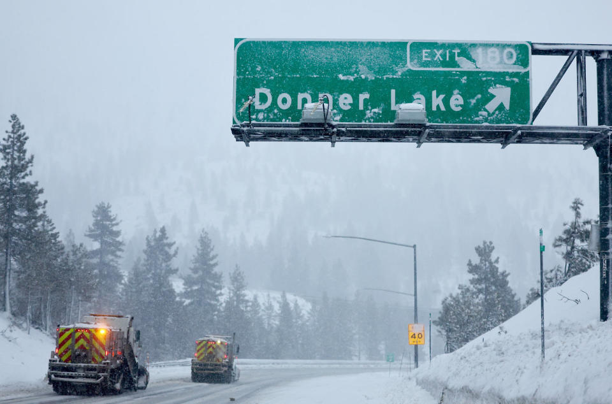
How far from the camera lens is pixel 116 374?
74.7ft

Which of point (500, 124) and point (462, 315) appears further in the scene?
point (462, 315)

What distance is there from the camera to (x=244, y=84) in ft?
49.7

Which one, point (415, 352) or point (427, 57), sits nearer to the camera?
point (427, 57)

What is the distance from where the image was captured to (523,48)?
50.4ft

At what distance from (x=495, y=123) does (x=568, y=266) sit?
33969mm

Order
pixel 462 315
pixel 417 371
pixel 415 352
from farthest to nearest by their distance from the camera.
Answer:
pixel 462 315, pixel 415 352, pixel 417 371

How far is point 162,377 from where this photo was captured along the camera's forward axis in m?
35.5

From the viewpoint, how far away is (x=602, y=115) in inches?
608

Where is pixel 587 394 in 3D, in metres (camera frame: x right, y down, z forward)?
(4.22, 2.89, 9.26)

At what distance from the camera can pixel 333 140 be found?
49.8ft

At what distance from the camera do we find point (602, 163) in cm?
1543

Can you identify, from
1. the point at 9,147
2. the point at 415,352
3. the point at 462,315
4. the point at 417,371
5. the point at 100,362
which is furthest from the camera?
the point at 462,315

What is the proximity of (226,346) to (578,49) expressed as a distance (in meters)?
23.8

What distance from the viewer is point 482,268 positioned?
64000mm

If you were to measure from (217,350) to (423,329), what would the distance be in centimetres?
1110

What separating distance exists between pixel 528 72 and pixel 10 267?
43.9 m

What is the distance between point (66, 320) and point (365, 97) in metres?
48.7

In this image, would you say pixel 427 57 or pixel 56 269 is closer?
pixel 427 57

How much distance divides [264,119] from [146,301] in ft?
195

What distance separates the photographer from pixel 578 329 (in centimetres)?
1444

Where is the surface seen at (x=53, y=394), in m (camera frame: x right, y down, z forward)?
(-8.98, 6.83, 21.95)

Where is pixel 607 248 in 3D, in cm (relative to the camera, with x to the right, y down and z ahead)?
(729, 113, 1496)
